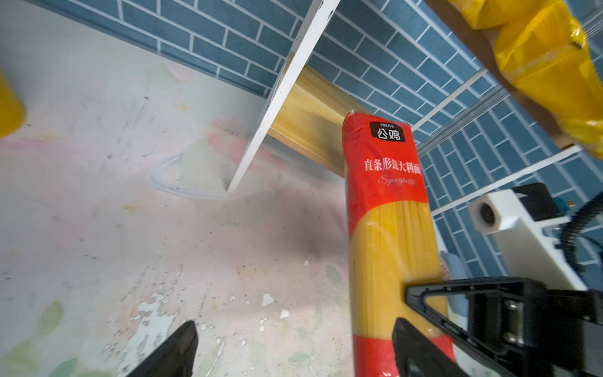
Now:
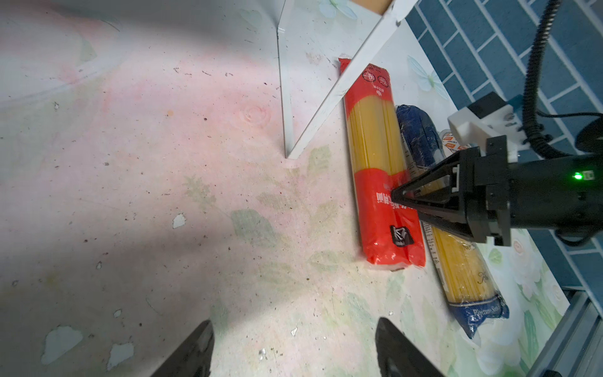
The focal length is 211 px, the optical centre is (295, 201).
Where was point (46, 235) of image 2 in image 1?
[265, 250]
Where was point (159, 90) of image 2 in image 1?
[302, 196]
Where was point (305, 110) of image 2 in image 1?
hidden
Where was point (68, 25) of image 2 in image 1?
[275, 162]
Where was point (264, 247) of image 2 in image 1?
[337, 285]
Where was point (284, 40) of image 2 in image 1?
hidden
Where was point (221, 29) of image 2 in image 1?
[327, 170]
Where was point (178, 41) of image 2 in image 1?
[310, 174]
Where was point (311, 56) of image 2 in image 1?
hidden
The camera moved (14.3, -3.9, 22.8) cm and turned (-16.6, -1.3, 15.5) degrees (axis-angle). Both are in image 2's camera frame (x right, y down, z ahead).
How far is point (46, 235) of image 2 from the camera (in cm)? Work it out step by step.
Match in image 1: (265, 250)
Lens distortion: small
Corrected for the turn = (265, 250) rotated by (16.6, 1.3, -15.5) degrees = (276, 194)
Parallax in x = 276 - 46 = 230 px
Pixels from centre = 276 - 295 = -19 px
Depth = (focal length · move right - pixels from centre · move ahead) / parallax = (211 · 14.3 - (-19) · 22.8) / 230 = (3017.3 - (-433.2)) / 230 = 3450.5 / 230 = 15.0 cm
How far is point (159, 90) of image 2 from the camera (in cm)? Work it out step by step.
Match in image 1: (302, 196)
Lens distortion: small, but non-square pixels can throw off triangulation
Depth by eye ≈ 21.4 cm
